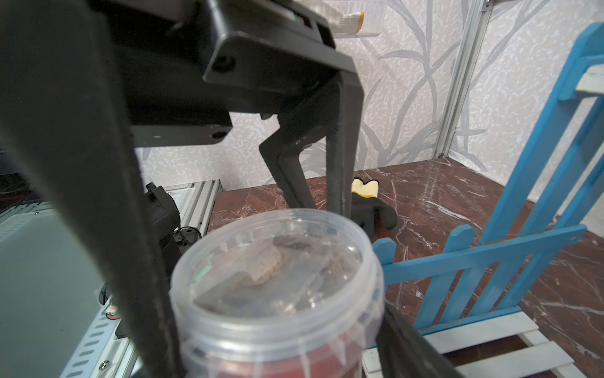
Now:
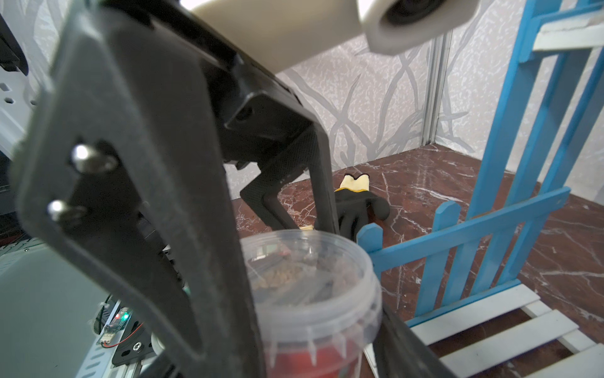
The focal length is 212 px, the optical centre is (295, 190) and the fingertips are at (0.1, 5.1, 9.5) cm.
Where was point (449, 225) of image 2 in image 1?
[461, 248]
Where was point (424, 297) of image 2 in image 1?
[425, 312]
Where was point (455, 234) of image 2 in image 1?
[465, 258]
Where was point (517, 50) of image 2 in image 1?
[559, 86]
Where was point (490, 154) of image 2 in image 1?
[515, 184]
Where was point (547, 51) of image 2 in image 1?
[590, 93]
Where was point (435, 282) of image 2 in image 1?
[438, 300]
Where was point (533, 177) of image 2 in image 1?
[552, 211]
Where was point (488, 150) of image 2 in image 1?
[513, 179]
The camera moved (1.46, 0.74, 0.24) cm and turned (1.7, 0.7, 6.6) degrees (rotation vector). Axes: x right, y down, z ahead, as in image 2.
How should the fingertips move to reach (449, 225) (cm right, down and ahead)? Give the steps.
Same point in image 1: (461, 248)
Lens distortion: small
With the camera's turn undone = (461, 248) rotated by (-1.7, -0.7, -6.6) degrees = (464, 235)
Parallax in x = 464 − 449 = 15 px
Pixels from centre = 464 − 295 = 169 px
Depth = (focal length × move right − pixels from centre × move ahead) ÷ parallax = (212 × 1.46 − 169 × 0.24) ÷ 15 = (309.52 − 40.56) ÷ 15 = 268.96 ÷ 15 = 17.9 cm
Right of the camera ≈ 13.0 cm
Down from the camera ≈ 2.7 cm
Offset = (right, down, depth) − fingertips = (13.0, 2.7, 17.9) − (0.1, 5.1, 9.5) = (12.9, -2.4, 8.4) cm
If I closed now, would that point be between the fingertips? no
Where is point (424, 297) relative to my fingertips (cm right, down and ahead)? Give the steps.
Same point in image 1: (425, 312)
Lens distortion: small, but non-square pixels can throw off triangulation
Depth by eye ≈ 23.3 cm
Right of the camera ≈ 14.2 cm
Down from the camera ≈ 11.0 cm
Offset = (right, down, depth) − fingertips = (14.2, 11.0, 23.3) − (0.1, 5.1, 9.5) = (14.1, 5.9, 13.8) cm
If I closed now, would that point be between the fingertips? no
